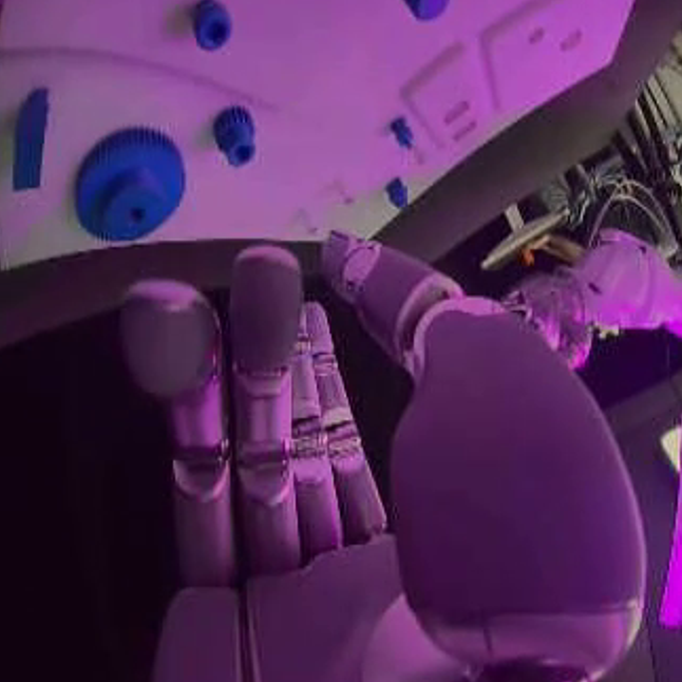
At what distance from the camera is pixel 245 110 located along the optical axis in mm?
135

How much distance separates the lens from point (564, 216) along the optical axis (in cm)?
120.9

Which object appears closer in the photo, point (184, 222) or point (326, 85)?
point (326, 85)

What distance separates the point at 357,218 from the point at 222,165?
19.5 centimetres

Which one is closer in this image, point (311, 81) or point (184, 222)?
point (311, 81)

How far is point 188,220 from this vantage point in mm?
187

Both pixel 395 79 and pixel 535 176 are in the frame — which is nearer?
pixel 395 79

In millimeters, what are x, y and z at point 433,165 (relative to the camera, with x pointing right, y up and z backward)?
(100, 164, -294)

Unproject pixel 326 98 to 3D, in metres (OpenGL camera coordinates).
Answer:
(-0.013, 0.120, -0.155)

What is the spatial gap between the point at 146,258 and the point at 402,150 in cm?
23.0

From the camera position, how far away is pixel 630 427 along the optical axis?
151.9 centimetres

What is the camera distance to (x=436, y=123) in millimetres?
213

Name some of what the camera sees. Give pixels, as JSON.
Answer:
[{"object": "gear", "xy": [129, 186]}]

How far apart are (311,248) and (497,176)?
319 millimetres

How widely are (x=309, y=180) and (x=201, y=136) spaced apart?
0.341 ft

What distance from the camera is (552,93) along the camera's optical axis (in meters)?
0.217

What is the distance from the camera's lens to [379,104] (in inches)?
7.11

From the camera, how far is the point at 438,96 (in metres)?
0.182
